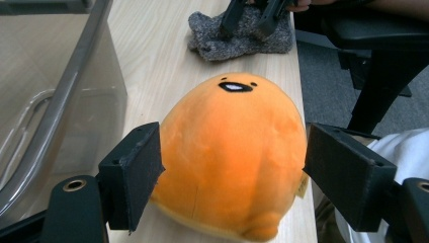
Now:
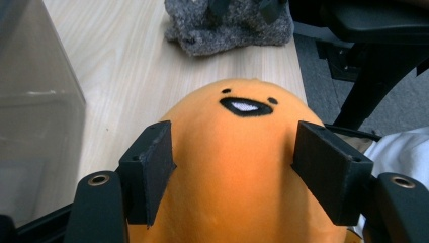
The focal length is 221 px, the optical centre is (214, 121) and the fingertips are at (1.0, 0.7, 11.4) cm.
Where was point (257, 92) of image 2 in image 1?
[244, 78]
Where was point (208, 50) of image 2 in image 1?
[221, 56]
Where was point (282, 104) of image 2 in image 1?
[261, 87]
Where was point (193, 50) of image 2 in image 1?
[209, 56]
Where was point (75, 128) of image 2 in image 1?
[120, 112]
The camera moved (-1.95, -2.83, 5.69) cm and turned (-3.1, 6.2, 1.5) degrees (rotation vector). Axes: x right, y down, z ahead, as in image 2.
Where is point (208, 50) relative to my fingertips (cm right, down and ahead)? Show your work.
Match in image 1: (221, 56)
Lens distortion: small
With the camera's turn undone = (221, 56) rotated by (3.1, -6.2, -1.5) degrees = (195, 43)
Disparity in x = 195 − 208 = -13 px
Pixels from centre = 195 − 214 = -19 px
Depth = (focal length × move right − pixels from centre × move ahead) ÷ disparity = (221 × (-1.95) − (-19) × 5.69) ÷ (-13) = (-430.95 − (-108.11)) ÷ (-13) = -322.84 ÷ (-13) = 24.8 cm
Right of the camera ≈ -0.6 cm
Down from the camera ≈ -8.1 cm
From the fingertips = (right, down, depth) − fingertips = (-0.6, -8.1, 24.8) − (1.0, 0.7, 11.4) = (-1.6, -8.8, 13.4) cm
Between the fingers? no
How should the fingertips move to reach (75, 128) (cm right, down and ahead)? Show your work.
Match in image 1: (120, 112)
Lens distortion: small
With the camera's turn undone = (120, 112) rotated by (3.1, -6.2, -1.5) degrees = (89, 102)
Disparity in y = 102 − 128 = -26 px
Pixels from centre = 102 − 121 = -19 px
Depth = (focal length × move down − pixels from centre × move ahead) ÷ disparity = (221 × (-2.83) − (-19) × 5.69) ÷ (-26) = (-625.43 − (-108.11)) ÷ (-26) = -517.32 ÷ (-26) = 19.9 cm
Right of the camera ≈ -12.7 cm
Down from the camera ≈ 0.6 cm
From the fingertips = (right, down, depth) − fingertips = (-12.7, 0.6, 19.9) − (1.0, 0.7, 11.4) = (-13.7, -0.1, 8.5) cm
Between the fingers? no
